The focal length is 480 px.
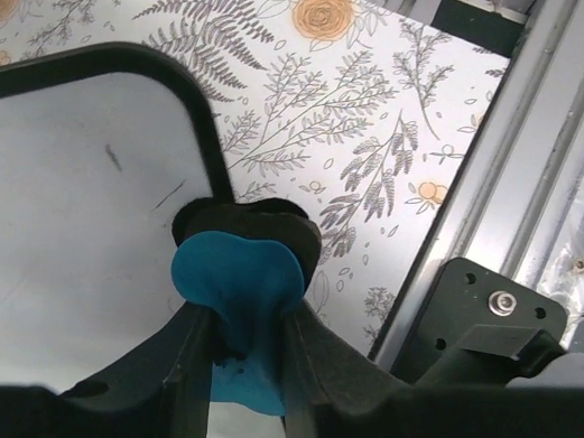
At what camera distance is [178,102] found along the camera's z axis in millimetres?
114

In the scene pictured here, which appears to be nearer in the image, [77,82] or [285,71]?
[77,82]

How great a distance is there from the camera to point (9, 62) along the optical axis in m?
0.317

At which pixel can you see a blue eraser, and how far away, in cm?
(238,279), 11.7 cm

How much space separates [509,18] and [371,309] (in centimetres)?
22.9

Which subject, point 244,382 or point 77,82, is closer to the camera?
point 77,82

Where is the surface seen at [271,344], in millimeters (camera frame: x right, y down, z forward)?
(-5, 33, 125)

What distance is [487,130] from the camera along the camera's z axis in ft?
0.979

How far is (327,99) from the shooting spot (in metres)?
0.306

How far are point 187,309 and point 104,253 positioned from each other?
0.131ft

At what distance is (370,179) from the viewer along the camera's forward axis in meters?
0.293

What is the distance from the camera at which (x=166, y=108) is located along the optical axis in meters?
0.115

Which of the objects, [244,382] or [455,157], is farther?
[455,157]

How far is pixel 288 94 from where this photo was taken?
308mm

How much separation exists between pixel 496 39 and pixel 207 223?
28.6cm

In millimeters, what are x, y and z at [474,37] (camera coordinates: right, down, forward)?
(119, -119, 329)

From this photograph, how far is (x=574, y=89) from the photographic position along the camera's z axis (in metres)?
0.304

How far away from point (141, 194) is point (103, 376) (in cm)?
6.3
